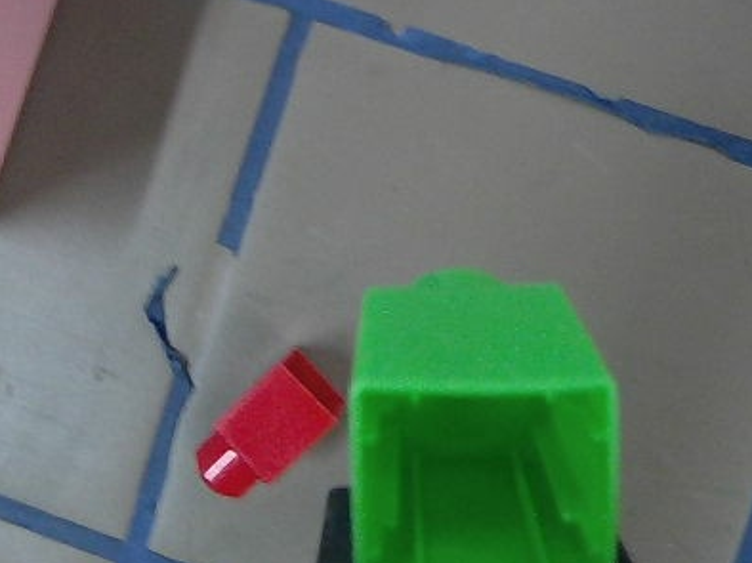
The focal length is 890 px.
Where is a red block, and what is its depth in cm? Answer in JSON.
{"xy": [292, 405], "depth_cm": 33.3}
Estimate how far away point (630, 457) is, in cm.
35.7
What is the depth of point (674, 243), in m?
0.352
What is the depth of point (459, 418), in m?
0.132
